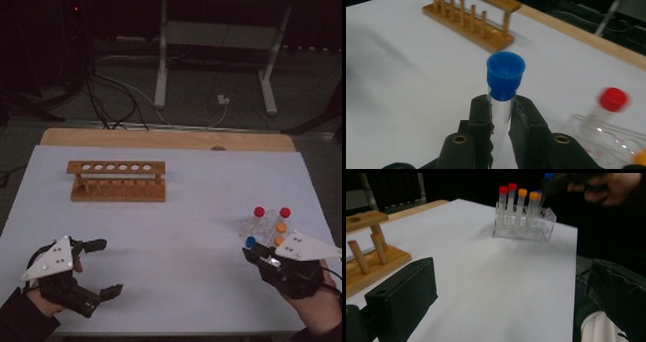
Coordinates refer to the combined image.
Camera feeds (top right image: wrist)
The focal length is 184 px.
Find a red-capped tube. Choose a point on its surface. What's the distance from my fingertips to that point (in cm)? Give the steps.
Where the fingertips would meet: pixel (496, 111), depth ≈ 11.2 cm
Red-capped tube: pixel (609, 105), depth ≈ 15.2 cm
Forward = object depth - fingertip depth = 15.2 - 11.2 = 4.0 cm
Right of the fingertips ≈ 9.7 cm
Down from the fingertips ≈ -0.3 cm
Distance = √(forward² + right² + down²) = √(4.0² + 9.7² + (-0.3)²) = 10.5 cm
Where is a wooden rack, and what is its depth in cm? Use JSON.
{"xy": [472, 23], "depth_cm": 37.9}
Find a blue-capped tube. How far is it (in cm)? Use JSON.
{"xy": [505, 82], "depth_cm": 7.1}
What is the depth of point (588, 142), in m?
0.199
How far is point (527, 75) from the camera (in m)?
0.346
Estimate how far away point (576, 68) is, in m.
0.369
